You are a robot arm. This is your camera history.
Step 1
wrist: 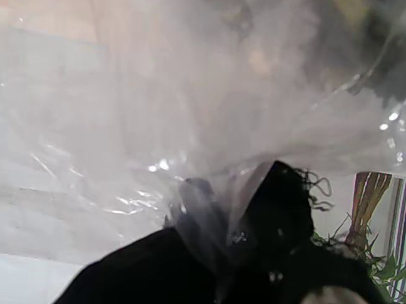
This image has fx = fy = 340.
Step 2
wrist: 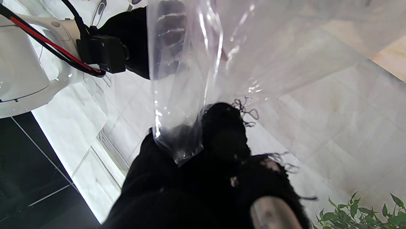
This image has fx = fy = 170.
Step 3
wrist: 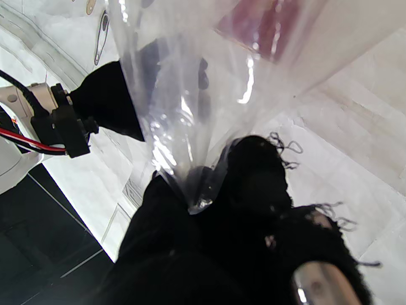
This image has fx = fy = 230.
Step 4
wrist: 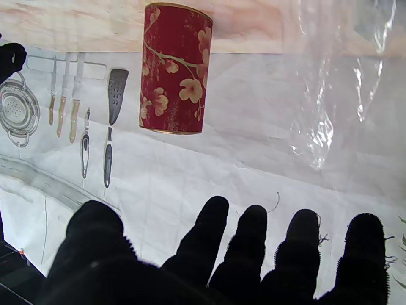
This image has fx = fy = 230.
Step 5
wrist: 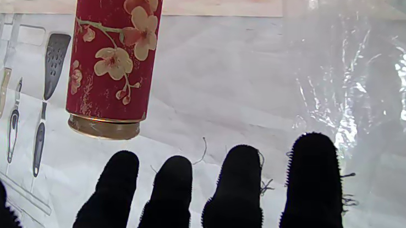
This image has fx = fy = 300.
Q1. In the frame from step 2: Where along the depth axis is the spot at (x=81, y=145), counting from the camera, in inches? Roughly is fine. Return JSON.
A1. {"estimate_in": 26}

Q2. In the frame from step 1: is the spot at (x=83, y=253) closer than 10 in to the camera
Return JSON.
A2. {"estimate": false}

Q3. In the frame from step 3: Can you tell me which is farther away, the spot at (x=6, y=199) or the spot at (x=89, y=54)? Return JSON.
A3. {"estimate": "spot at (x=6, y=199)"}

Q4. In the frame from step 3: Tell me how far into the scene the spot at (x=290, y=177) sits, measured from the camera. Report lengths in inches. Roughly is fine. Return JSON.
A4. {"estimate_in": 17}

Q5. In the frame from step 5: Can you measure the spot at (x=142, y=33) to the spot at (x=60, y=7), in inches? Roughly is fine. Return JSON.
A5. {"estimate_in": 15}

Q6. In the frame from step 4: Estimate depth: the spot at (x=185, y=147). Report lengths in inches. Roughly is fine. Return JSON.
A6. {"estimate_in": 23}

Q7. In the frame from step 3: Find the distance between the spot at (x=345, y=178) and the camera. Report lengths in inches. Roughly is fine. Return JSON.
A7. {"estimate_in": 15}

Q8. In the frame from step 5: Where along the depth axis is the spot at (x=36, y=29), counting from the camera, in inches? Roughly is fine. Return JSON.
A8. {"estimate_in": 27}

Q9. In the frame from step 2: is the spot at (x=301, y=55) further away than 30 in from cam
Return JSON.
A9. {"estimate": false}

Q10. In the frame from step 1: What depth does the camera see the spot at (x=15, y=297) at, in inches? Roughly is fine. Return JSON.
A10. {"estimate_in": 15}

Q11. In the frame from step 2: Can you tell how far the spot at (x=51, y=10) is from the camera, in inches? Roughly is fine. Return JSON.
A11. {"estimate_in": 27}

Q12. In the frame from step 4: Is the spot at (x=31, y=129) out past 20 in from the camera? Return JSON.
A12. {"estimate": true}

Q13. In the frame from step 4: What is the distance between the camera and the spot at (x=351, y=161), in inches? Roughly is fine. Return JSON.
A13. {"estimate_in": 16}

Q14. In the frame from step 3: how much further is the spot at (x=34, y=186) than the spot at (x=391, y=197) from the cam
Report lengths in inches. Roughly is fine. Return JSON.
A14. {"estimate_in": 74}

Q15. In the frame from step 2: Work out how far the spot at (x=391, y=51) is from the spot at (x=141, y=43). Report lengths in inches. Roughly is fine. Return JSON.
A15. {"estimate_in": 19}

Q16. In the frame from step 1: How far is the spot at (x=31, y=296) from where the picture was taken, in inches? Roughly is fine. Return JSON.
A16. {"estimate_in": 15}

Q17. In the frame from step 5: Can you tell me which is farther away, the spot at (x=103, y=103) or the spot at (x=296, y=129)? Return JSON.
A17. {"estimate": "spot at (x=296, y=129)"}

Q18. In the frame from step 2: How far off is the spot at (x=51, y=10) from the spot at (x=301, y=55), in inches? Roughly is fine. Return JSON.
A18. {"estimate_in": 37}

